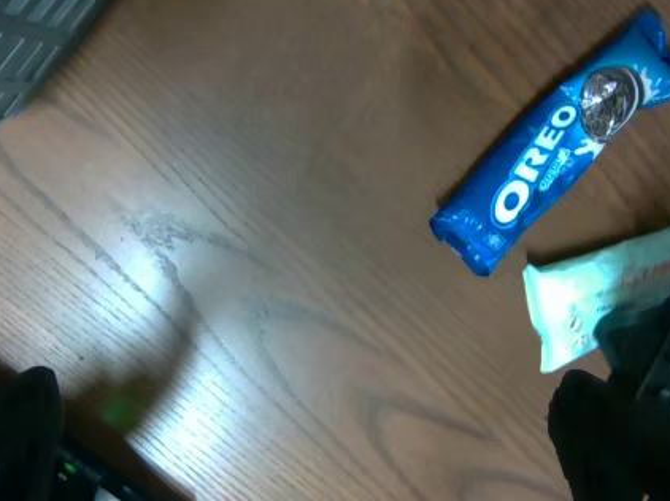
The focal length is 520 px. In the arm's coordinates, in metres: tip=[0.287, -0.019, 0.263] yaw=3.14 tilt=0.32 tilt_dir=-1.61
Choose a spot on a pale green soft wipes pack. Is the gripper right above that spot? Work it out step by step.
Pale green soft wipes pack: at (618, 279)
Where the gripper would land: (295, 211)
Gap right in the picture ~ 0.223 m
Gap up in the picture ~ -0.044 m
Picture right, in the arm's axes = (cos(yaw), sin(yaw)) = (cos(3.14), sin(3.14)) = (-1.000, 0.002)
Picture up, in the arm's axes = (-sin(yaw), cos(yaw)) = (-0.002, -1.000)
Move = gap right * picture right + gap up * picture up = 0.223 * (-1.000, 0.002) + (-0.044) * (-0.002, -1.000) = (-0.223, 0.044) m
New position = tip + move = (0.287, -0.019) + (-0.223, 0.044) = (0.064, 0.025) m
Length of the move = sqrt((-0.223)**2 + 0.044**2) = 0.227 m
Lined up (within 0.02 m)? 0.227 >= 0.02, so no
